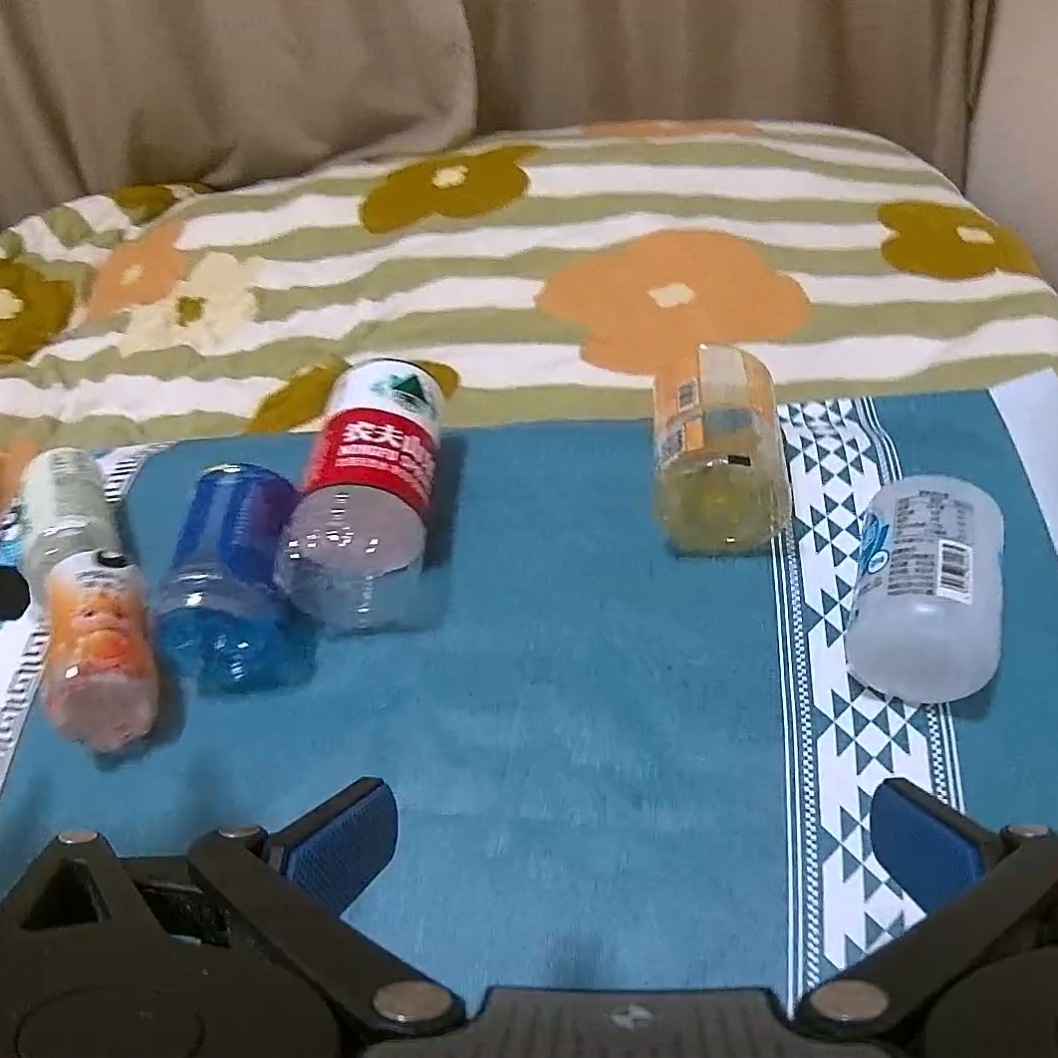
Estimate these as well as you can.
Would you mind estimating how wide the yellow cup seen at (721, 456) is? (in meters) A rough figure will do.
0.05
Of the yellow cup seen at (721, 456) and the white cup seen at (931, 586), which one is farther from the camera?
yellow cup
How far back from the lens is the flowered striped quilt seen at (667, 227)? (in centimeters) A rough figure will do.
83
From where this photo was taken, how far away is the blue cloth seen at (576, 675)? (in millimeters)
302
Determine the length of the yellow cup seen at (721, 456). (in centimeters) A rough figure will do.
10
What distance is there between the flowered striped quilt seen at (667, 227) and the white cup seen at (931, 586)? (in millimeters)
747
